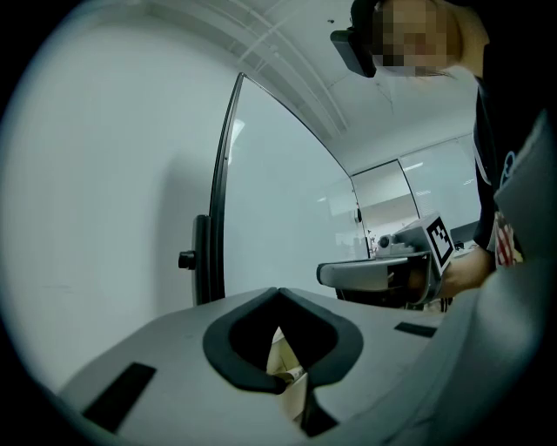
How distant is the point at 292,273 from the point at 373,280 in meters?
0.20

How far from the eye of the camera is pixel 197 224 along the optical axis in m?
0.14

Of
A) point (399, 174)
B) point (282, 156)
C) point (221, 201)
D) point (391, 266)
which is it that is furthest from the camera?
point (399, 174)

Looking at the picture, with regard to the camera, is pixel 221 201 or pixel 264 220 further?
pixel 264 220

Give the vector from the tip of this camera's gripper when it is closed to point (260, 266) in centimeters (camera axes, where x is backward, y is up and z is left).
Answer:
(-11.9, -2.8, 4.4)

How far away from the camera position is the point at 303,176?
0.43 meters

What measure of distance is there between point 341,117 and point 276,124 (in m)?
2.48

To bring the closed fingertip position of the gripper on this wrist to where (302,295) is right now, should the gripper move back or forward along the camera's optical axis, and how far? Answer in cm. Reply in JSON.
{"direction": "back", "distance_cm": 2.3}

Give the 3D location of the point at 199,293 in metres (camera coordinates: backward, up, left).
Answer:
(-0.120, -0.079, 0.088)

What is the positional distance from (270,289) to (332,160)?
0.86 metres

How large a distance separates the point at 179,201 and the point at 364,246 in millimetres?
1175

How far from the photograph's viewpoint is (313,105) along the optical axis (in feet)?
5.73

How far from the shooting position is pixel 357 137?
2023mm

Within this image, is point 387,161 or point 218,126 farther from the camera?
point 387,161

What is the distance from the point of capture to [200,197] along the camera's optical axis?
1.435 ft

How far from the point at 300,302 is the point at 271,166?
0.31 m

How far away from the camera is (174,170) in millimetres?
376

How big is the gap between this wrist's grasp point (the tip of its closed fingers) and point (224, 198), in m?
0.14

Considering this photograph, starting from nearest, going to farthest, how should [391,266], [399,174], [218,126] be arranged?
[391,266] < [218,126] < [399,174]

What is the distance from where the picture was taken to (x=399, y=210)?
167.4 centimetres

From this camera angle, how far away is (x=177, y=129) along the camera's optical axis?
1.276ft

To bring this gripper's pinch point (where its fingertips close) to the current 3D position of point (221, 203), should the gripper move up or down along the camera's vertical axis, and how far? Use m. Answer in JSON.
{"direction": "up", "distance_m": 0.078}

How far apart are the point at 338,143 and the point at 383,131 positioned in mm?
890

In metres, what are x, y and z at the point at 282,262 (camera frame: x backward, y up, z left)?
(-0.273, -0.088, -0.004)

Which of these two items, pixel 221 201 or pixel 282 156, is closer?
pixel 221 201

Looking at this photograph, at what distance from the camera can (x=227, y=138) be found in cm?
20.2

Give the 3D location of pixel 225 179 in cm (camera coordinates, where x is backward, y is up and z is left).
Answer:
(-18.8, 6.5, 8.4)
